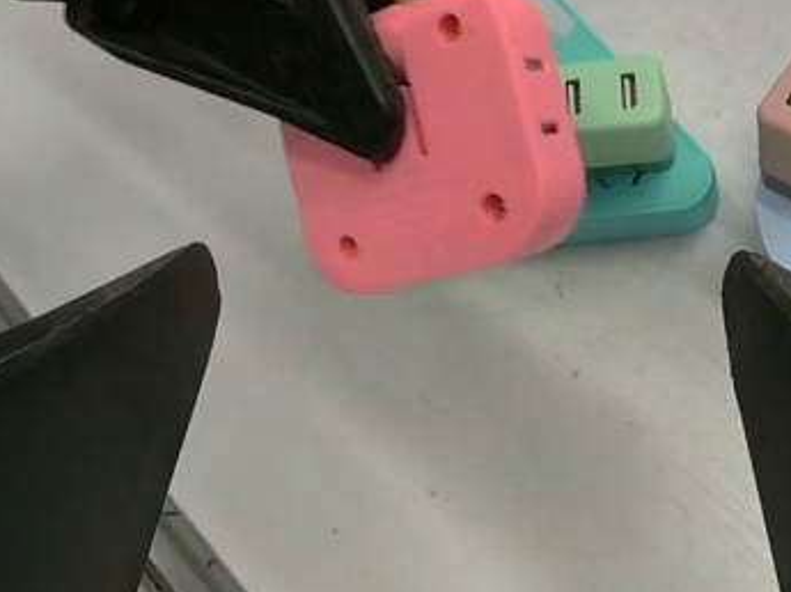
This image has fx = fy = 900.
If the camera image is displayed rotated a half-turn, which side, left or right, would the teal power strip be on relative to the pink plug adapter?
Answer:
Left
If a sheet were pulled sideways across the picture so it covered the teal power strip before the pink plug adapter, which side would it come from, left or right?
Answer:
Right
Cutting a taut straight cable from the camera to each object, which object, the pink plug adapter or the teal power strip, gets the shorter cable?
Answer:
The pink plug adapter
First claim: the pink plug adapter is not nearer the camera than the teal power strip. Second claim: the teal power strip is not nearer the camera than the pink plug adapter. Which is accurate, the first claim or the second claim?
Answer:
The second claim
